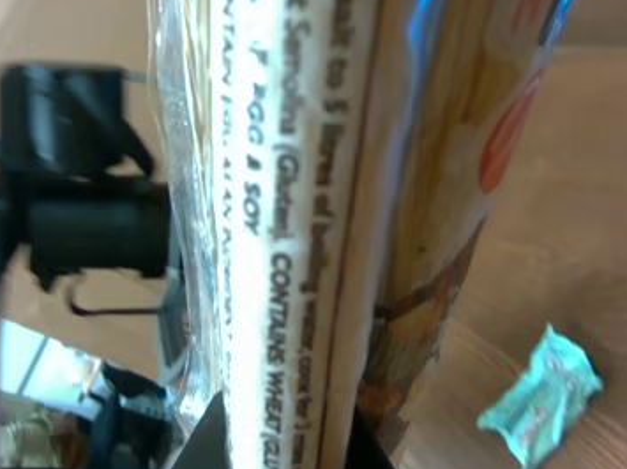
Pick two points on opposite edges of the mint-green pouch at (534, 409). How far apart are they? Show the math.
Actual size ~ 11.1 cm
Edge pixels: (508, 444), (581, 349)
Size in the image = sqrt((581 - 508)**2 + (444 - 349)**2) = 120 px
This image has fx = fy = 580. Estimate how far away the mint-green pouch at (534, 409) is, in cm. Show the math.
Distance = focal length * actual size / size in the image = 580 * 11.1 / 120 = 53.6 cm
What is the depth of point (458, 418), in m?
0.634
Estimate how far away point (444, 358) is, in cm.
69.8
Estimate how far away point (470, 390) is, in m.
0.637
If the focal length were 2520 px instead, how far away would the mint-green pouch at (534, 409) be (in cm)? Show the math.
Distance = focal length * actual size / size in the image = 2520 * 11.1 / 120 = 233.1 cm
